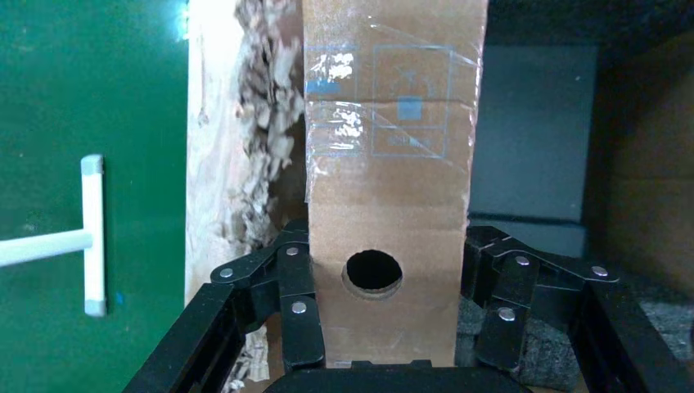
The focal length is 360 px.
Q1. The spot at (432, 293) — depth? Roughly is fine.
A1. The range from the camera to the spot at (432, 293) is 12 cm.

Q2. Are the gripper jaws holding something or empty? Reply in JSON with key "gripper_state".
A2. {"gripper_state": "holding something"}

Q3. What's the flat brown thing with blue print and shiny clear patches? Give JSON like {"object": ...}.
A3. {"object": "piece of cardboard with clear tape on it"}

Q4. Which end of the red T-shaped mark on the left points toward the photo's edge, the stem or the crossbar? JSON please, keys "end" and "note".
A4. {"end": "stem", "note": "the T-shaped mark is white, not red"}

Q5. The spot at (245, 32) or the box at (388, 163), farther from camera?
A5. Between the spot at (245, 32) and the box at (388, 163), the object deeper in the scene is the spot at (245, 32).

